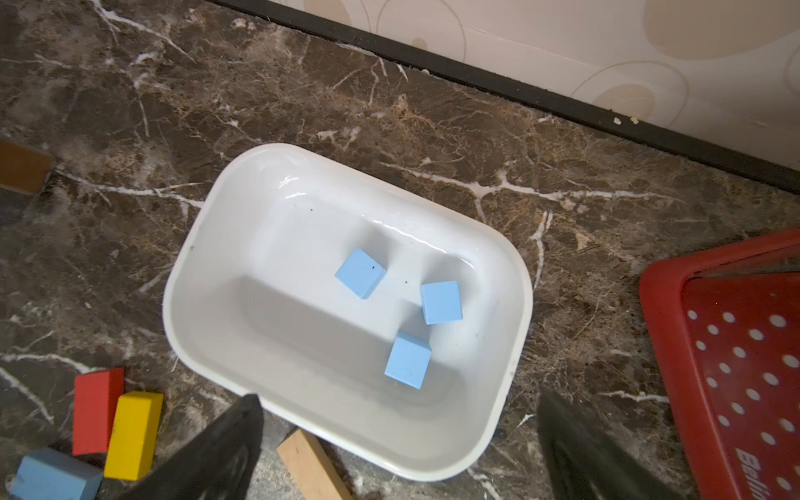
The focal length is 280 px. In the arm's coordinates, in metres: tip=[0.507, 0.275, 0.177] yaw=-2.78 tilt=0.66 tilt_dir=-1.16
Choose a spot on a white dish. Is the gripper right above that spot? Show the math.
White dish: at (216, 268)
Going straight down, the gripper lands at: (405, 350)
Error right in the picture ≈ -0.157 m
Error up in the picture ≈ 0.058 m
Picture right, in the arm's axes = (cos(yaw), sin(yaw)) = (cos(-2.78), sin(-2.78)) = (-0.935, -0.354)
Picture up, in the arm's axes = (-sin(yaw), cos(yaw)) = (0.354, -0.935)
Move = error right × picture right + error up × picture up = -0.157 × (-0.935, -0.354) + 0.058 × (0.354, -0.935) = (0.167, 0.001) m
New position = tip + move = (0.507, 0.275) + (0.167, 0.001) = (0.674, 0.276) m
Distance to move = √(0.167² + 0.001²) = 0.167 m
Lined up (within 0.02 m)? 0.167 ≥ 0.02, so no
